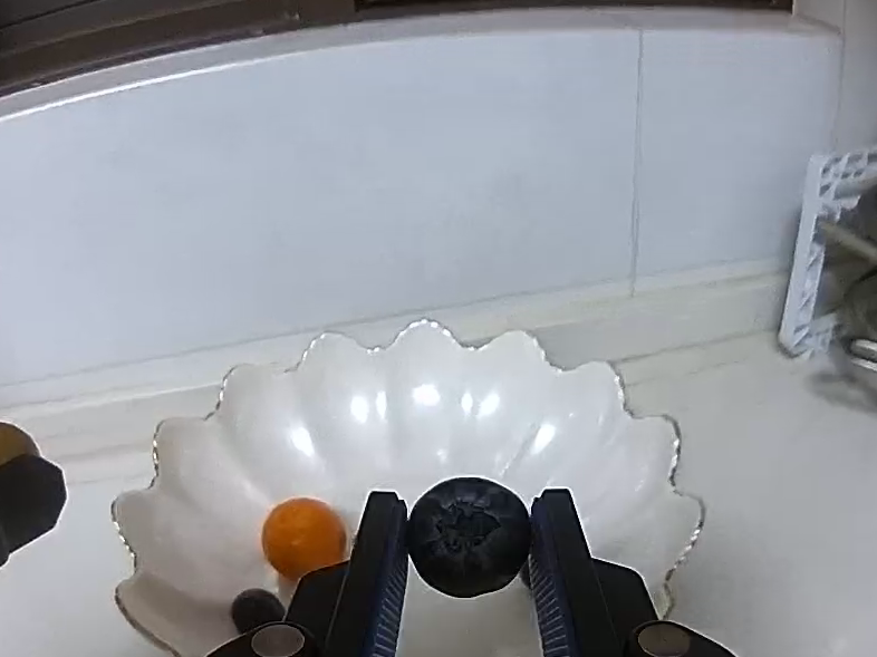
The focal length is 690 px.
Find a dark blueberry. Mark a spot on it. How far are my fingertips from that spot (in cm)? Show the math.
Where the fingertips would meet: pixel (473, 514), depth ≈ 12.9 cm
Dark blueberry: pixel (466, 538), depth ≈ 11.5 cm
Ahead = object depth - fingertip depth = 11.5 - 12.9 = -1.4 cm
Right of the fingertips ≈ -0.1 cm
Down from the fingertips ≈ 0.0 cm
Distance = sqrt(ahead^2 + right^2 + down^2) = sqrt((-1.4)^2 + (-0.1)^2 + 0.0^2) = 1.4 cm
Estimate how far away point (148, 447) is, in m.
0.452
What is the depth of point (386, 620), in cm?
8.9
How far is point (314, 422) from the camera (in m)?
0.420
